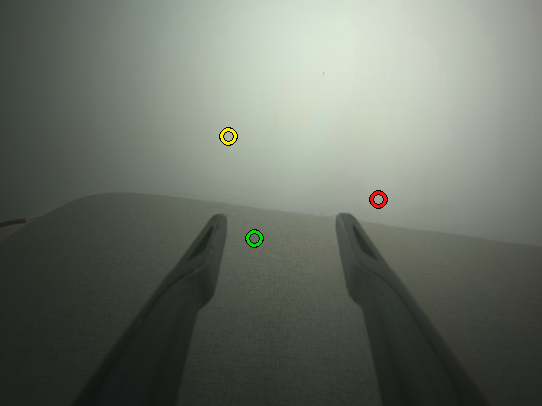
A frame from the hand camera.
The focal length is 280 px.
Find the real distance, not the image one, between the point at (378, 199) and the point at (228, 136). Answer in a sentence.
The direct distance between the point at (378, 199) and the point at (228, 136) works out to 39.3 cm.
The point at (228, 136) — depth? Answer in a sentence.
The distance from the camera to the point at (228, 136) is 63.1 cm.
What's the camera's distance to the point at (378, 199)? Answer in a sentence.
In this image, the depth of the point at (378, 199) is roughly 67.0 cm.
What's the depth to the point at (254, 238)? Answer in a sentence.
The depth of the point at (254, 238) is 38.2 cm.
